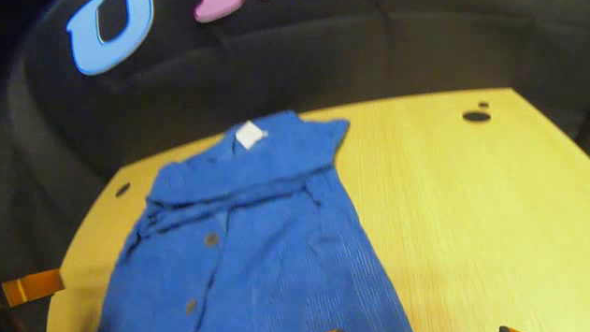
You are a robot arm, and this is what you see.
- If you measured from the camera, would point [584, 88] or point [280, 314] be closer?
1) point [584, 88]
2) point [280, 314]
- 2) point [280, 314]
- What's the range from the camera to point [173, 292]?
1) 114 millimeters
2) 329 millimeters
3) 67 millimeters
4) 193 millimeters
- 2) 329 millimeters
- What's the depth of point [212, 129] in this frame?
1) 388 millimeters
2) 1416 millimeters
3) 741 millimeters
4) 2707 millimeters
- 3) 741 millimeters
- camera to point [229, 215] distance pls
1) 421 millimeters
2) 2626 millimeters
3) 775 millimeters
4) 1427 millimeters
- 1) 421 millimeters
